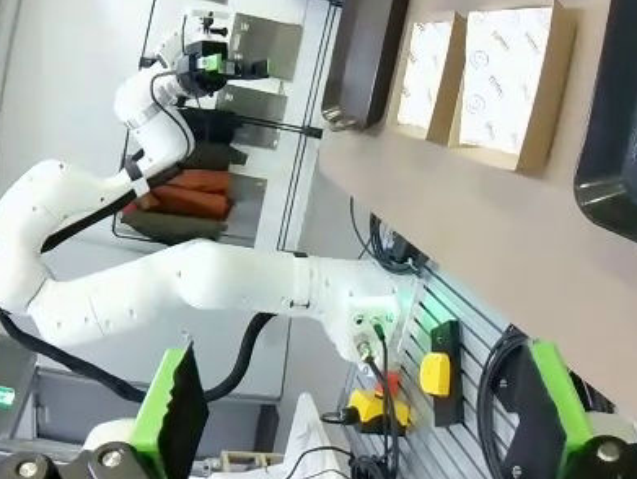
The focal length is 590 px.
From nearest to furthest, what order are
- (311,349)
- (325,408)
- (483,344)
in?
(483,344), (325,408), (311,349)

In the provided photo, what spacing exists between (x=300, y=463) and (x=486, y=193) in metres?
0.829

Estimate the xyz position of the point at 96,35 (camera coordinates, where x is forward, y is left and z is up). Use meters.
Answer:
(4.094, 1.705, 1.524)

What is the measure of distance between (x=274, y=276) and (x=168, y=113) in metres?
0.348

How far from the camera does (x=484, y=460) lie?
70.0cm

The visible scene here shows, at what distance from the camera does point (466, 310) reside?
32.47 inches

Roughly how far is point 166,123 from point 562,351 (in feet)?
2.692

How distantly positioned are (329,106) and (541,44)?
0.684m

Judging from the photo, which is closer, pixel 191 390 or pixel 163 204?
pixel 191 390

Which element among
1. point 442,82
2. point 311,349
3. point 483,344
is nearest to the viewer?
point 442,82

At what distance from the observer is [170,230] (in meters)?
4.362

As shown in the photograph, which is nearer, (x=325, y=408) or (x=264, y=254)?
(x=264, y=254)

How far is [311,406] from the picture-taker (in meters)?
1.281

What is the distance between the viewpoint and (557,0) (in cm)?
45.2

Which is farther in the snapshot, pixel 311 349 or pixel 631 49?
pixel 311 349

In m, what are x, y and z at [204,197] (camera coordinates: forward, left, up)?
(4.349, 0.853, 0.303)

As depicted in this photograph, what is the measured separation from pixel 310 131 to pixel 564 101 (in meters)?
4.125

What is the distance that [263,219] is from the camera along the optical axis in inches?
180.65

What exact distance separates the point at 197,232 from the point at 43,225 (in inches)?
137.03

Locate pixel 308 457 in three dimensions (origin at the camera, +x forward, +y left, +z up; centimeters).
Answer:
(115.3, 2.3, -44.5)

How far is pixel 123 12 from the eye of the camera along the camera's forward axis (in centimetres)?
409.8

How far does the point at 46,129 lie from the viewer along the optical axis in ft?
13.661

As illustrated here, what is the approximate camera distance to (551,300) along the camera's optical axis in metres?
0.431
